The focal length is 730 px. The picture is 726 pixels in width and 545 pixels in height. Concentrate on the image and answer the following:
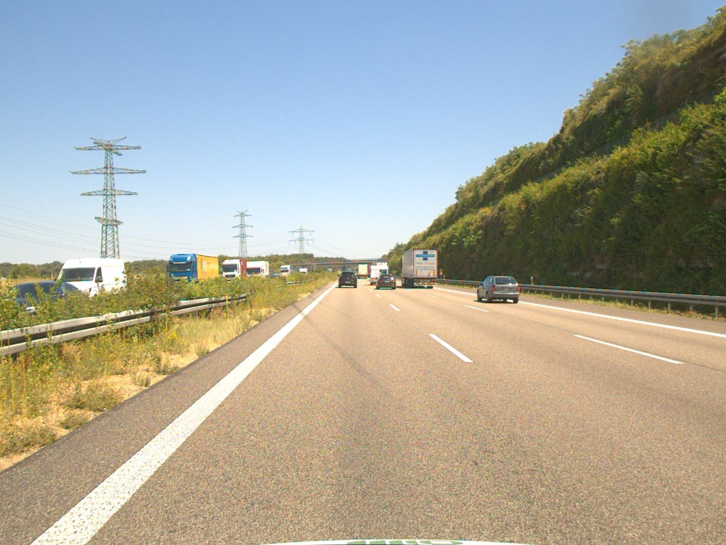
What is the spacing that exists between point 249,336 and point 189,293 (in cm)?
536

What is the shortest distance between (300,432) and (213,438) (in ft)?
2.73

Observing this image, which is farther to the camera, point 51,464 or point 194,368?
point 194,368

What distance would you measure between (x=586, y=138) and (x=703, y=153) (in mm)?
37122

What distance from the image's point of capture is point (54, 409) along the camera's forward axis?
26.5 ft

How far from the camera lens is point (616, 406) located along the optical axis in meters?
8.73

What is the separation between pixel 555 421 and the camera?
25.1ft

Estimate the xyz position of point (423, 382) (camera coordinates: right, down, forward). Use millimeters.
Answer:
(860, 1496, 10490)

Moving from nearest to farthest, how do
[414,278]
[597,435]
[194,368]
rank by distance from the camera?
[597,435]
[194,368]
[414,278]

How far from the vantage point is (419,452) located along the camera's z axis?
20.9 ft

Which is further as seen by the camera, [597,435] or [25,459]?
[597,435]

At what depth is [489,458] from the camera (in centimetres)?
618

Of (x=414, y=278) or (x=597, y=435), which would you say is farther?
(x=414, y=278)

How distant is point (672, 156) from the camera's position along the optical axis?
128ft

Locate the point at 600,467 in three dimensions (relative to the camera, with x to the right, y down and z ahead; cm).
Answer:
(191, 149, 589)

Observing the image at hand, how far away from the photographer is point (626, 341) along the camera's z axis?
1706 centimetres

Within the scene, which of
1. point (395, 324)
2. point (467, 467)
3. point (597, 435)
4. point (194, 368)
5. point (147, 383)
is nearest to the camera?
point (467, 467)

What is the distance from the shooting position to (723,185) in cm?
3254

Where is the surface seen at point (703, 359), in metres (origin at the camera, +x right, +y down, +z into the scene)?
(6.22, 1.52, 13.35)

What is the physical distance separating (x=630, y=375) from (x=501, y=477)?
641 cm

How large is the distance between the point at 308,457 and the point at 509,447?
1.82m

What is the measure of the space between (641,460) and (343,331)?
13.8 m

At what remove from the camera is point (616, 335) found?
732 inches
